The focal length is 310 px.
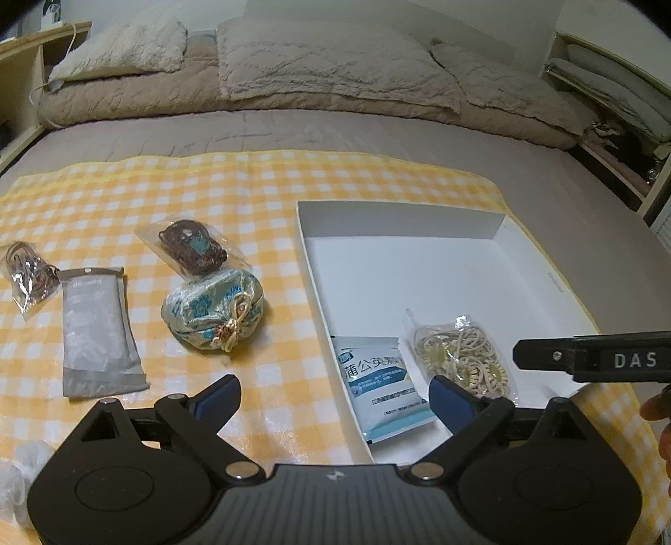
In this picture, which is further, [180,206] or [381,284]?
[180,206]

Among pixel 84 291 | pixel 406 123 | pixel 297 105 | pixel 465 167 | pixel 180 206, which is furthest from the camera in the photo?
pixel 406 123

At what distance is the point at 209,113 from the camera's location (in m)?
0.60

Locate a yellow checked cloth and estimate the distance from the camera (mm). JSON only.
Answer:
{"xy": [251, 188], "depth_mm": 410}

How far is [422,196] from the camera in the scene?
1.556 ft

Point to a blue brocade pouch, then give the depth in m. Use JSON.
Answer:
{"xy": [214, 308], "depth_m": 0.238}

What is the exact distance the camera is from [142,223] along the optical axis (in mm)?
333

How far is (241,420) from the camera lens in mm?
215

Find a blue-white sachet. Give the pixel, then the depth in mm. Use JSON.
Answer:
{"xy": [377, 377], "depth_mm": 227}

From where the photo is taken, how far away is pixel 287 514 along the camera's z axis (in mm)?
47

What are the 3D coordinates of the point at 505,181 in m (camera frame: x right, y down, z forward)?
(0.396, -0.289, 0.611)

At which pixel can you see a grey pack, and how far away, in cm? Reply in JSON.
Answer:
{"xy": [98, 331], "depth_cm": 21.5}

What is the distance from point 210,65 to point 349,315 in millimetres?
765

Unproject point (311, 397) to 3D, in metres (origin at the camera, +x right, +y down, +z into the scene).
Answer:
(-0.019, 0.072, 0.238)

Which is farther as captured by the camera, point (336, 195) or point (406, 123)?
point (406, 123)

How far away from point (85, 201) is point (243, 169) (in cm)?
25.5

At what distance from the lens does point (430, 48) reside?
87.7cm

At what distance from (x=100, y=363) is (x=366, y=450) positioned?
216 millimetres

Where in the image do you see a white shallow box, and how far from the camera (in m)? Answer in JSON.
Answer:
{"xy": [398, 218], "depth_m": 0.369}

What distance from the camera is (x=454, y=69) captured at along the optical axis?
2.674 feet

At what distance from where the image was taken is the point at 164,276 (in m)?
0.29

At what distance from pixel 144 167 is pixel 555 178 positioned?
104.6 centimetres
